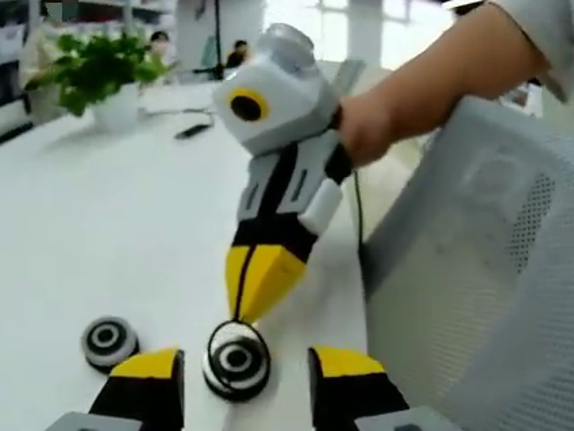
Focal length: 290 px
The distance between the lens and pixel (169, 0) is three hundred twenty-nine centimetres.
When pixel (216, 349) and pixel (145, 239) are compared by camera distance, the farther is pixel (145, 239).
Measured from the camera, pixel (361, 245) is thirty-one centimetres away.
